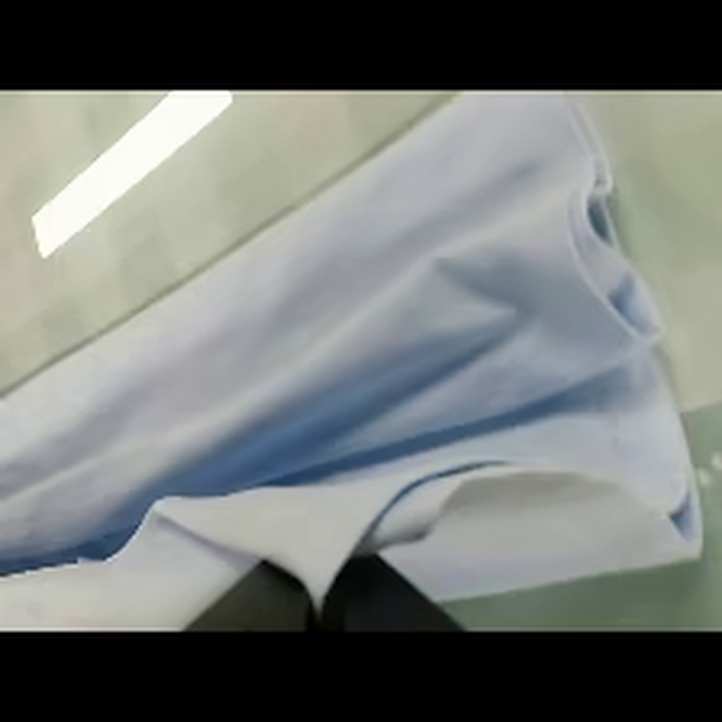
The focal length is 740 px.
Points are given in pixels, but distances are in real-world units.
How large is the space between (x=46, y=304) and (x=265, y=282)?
189 mm

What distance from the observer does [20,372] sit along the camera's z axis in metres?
0.465

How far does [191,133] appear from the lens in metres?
0.367

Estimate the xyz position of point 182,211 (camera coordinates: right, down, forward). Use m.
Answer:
(-0.067, -0.097, 0.375)

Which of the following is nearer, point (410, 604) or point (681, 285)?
point (410, 604)

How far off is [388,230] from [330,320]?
44mm

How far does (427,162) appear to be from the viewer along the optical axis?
0.922 feet

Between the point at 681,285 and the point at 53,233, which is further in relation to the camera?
the point at 53,233

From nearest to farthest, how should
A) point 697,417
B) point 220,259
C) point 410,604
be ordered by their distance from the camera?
point 410,604
point 697,417
point 220,259

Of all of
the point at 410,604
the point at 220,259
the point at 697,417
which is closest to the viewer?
the point at 410,604

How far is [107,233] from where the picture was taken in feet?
1.346

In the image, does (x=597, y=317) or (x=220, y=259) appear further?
(x=220, y=259)

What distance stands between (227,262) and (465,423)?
5.40 inches

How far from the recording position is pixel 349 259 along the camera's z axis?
301 millimetres

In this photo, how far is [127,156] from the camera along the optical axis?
0.396 m

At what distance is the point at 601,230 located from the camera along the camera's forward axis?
250 mm

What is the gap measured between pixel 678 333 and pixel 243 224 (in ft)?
0.650

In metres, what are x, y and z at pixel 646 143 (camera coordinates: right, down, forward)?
(0.108, -0.084, 0.240)

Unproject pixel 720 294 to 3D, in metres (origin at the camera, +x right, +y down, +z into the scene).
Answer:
(0.126, -0.033, 0.231)

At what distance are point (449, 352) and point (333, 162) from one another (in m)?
0.103

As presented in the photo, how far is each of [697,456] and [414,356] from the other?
10.1 cm

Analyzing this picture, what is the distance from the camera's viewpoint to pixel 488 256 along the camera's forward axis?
26.3cm

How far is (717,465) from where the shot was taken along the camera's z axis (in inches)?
9.21
